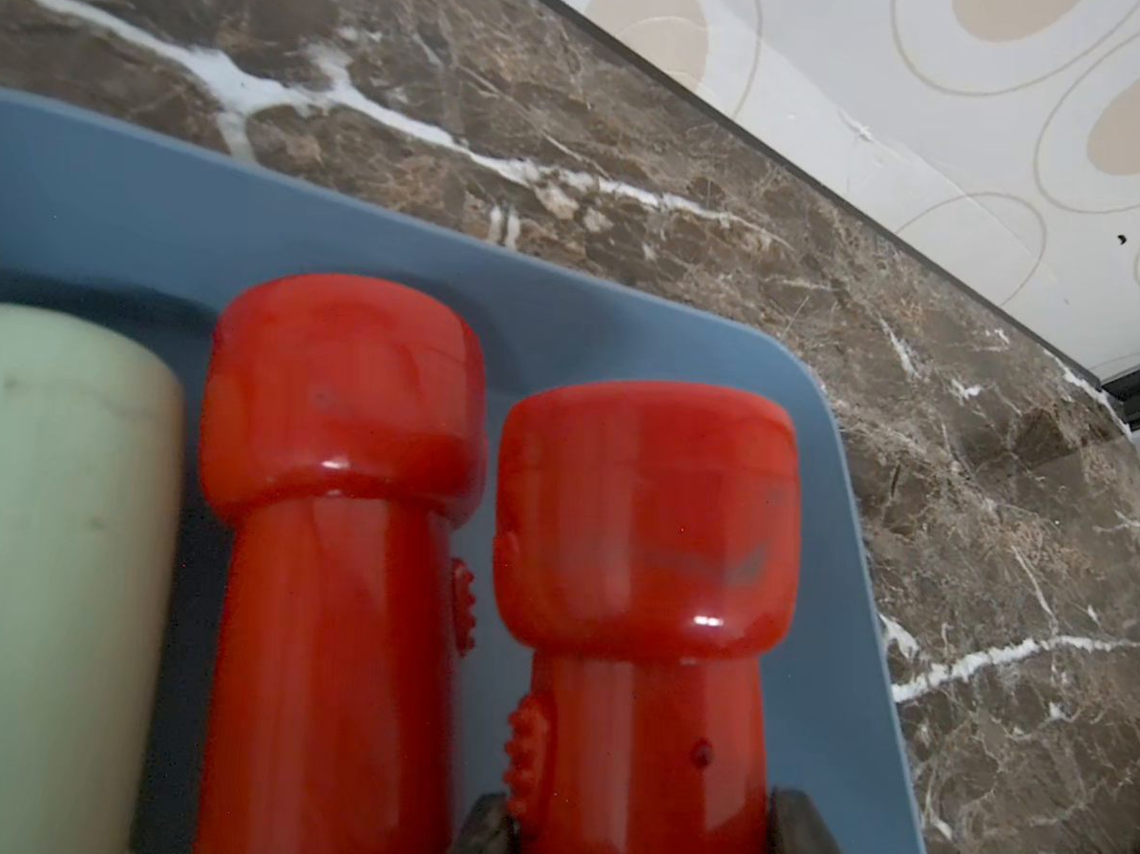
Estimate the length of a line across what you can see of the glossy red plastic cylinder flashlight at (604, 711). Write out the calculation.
Real size ≈ 3.1 cm
Edge pixels: (517, 711), (761, 711)
Size in pixels = 761 - 517 = 244 px
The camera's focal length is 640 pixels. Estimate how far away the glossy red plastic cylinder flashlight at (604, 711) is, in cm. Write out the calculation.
Distance from the camera = focal length · real size / size in pixels = 640 · 3.1 / 244 = 8.1 cm
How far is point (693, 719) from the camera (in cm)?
7.6
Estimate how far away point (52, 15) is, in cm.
13.3
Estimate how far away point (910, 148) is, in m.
0.32
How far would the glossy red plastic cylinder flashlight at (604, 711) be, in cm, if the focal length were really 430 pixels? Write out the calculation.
Distance from the camera = focal length · real size / size in pixels = 430 · 3.1 / 244 = 5.5 cm
